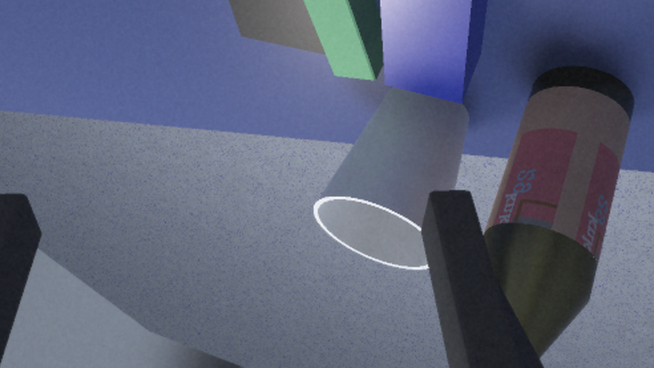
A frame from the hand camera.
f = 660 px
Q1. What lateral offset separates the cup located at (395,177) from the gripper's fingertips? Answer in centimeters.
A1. 8.0 cm to the right.

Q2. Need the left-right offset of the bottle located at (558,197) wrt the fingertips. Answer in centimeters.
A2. 14.7 cm to the right.

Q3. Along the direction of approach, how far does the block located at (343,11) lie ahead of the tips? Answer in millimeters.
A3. 221 mm.

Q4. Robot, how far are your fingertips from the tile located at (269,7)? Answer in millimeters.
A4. 312 mm.

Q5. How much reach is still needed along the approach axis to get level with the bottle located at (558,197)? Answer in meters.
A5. 0.121 m.

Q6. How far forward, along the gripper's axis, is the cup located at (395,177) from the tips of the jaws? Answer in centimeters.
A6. 17.2 cm.

